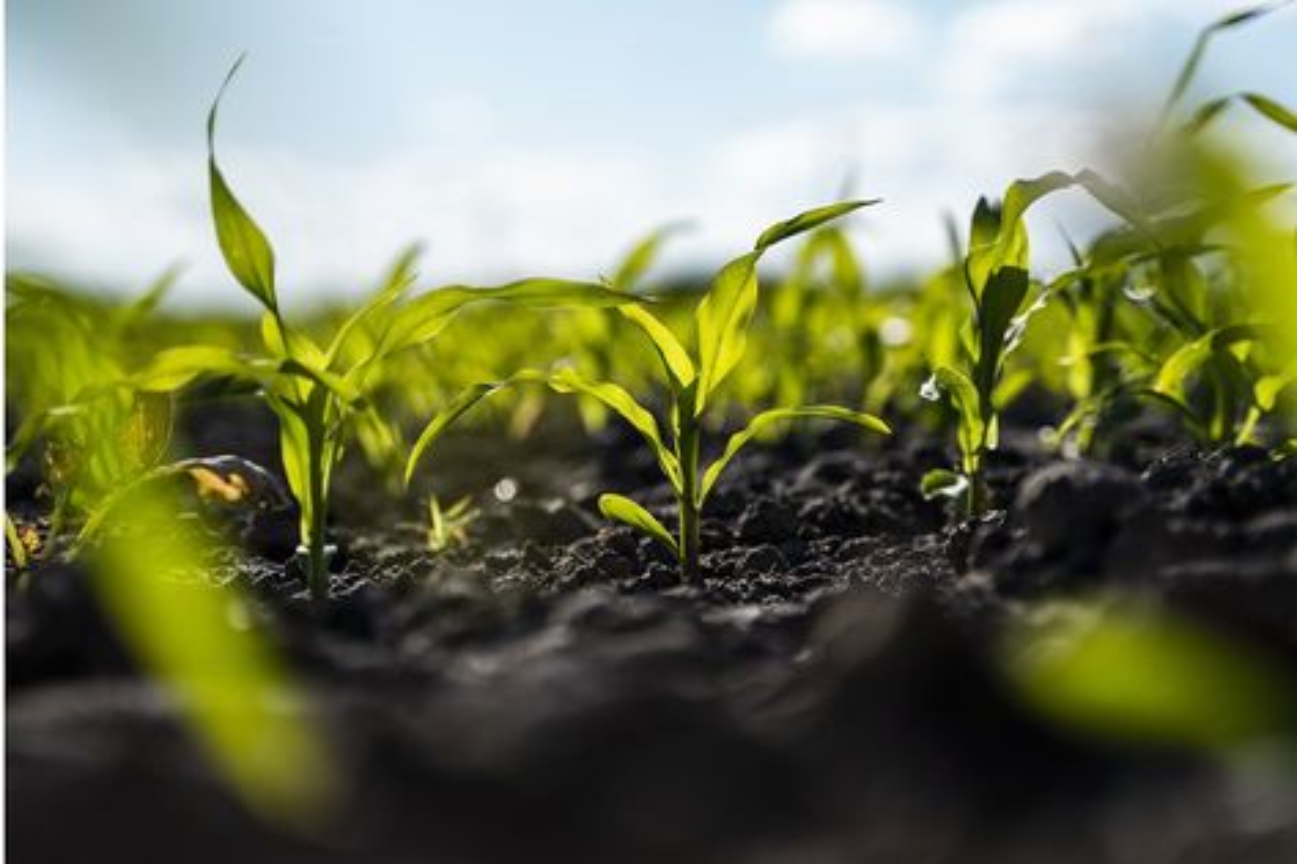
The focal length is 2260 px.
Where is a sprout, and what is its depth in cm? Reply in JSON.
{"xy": [681, 393], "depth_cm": 79.3}
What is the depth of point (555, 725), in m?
0.544
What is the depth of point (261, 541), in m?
0.963
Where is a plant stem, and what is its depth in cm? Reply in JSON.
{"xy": [316, 519], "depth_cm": 75.9}
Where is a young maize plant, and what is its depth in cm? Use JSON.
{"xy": [327, 368], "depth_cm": 75.9}
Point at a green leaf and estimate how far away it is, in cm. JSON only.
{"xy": [519, 292], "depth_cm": 73.0}
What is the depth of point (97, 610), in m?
0.608
